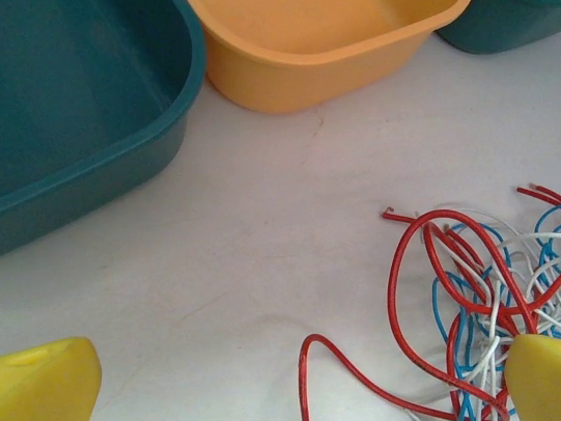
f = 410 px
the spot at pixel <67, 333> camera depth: 0.186 m
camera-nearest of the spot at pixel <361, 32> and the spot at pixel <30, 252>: the spot at pixel <30, 252>
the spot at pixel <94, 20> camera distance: 0.236 m
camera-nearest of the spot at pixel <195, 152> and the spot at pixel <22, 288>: the spot at pixel <22, 288>
